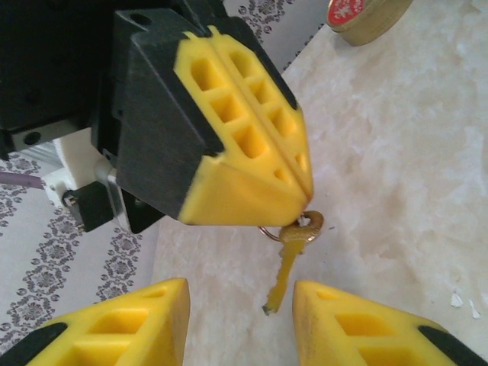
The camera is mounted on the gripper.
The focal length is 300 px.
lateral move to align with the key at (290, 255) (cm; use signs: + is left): -1.7
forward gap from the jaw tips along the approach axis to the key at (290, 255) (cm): 1.4
